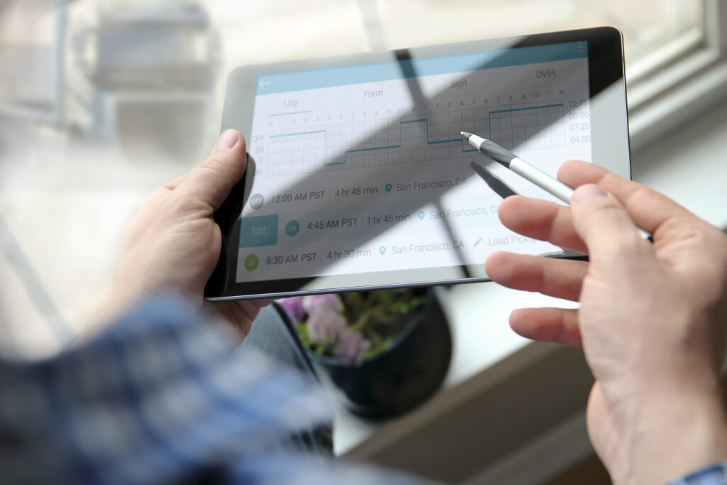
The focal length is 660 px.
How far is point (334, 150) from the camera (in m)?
0.438
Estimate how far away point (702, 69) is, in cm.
60.5
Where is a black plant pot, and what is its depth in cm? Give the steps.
Position in the image: (397, 366)
Endpoints: (343, 400), (451, 333)
Size in pixels = sqrt((451 - 343)**2 + (400 - 333)**2) = 127 px
True size ~ 10.1 cm
Distance = focal length * true size / size in pixels = 660 * 10.1 / 127 = 52.5 cm
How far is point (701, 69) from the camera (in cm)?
60.3
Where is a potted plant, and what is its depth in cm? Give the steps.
Position in the image: (375, 345)
Endpoints: (278, 302), (447, 367)
Size in pixels = sqrt((447 - 278)**2 + (367 - 302)**2) = 181 px
True size ~ 14.5 cm
Distance = focal length * true size / size in pixels = 660 * 14.5 / 181 = 52.9 cm
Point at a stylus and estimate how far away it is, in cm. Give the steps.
Position in the image: (525, 170)
Endpoints: (459, 131), (649, 239)
Size in pixels = sqrt((649 - 459)**2 + (239 - 131)**2) = 219 px
True size ~ 12.6 cm
Distance = focal length * true size / size in pixels = 660 * 12.6 / 219 = 38.0 cm
